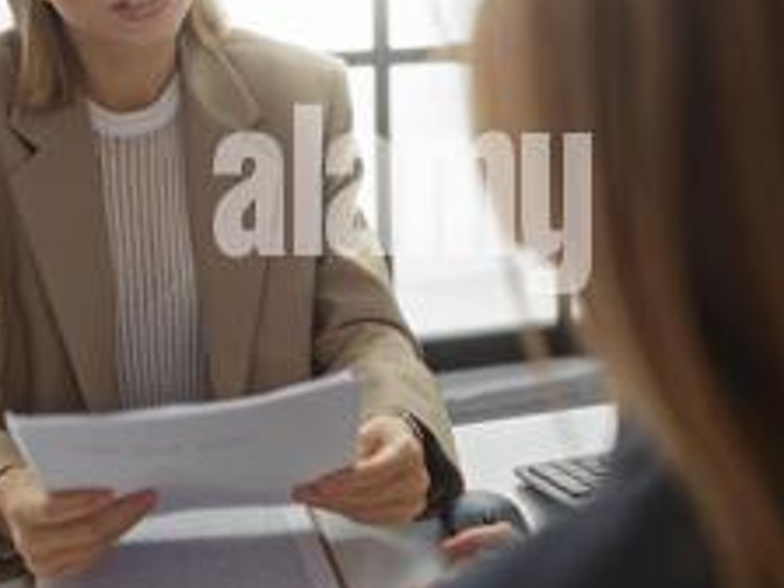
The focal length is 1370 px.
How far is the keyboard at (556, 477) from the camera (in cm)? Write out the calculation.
Edge pixels: (515, 476), (611, 458)
Real size ≈ 7.4 cm
Apparent size = sqrt((611 - 515)^2 + (476 - 458)^2) = 98 px
Depth = focal length * real size / apparent size = 1370 * 7.4 / 98 = 103.4 cm
